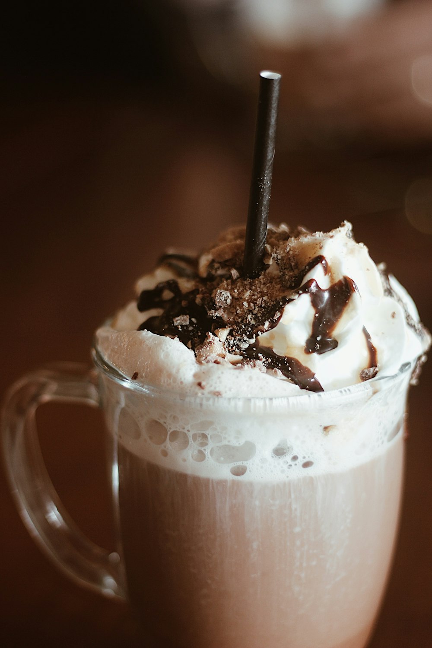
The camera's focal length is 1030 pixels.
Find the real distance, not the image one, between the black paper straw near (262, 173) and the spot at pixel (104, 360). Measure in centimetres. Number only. 6.9
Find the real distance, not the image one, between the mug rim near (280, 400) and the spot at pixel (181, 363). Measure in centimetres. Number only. 2.9
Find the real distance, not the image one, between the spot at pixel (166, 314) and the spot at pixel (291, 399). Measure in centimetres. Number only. 5.0
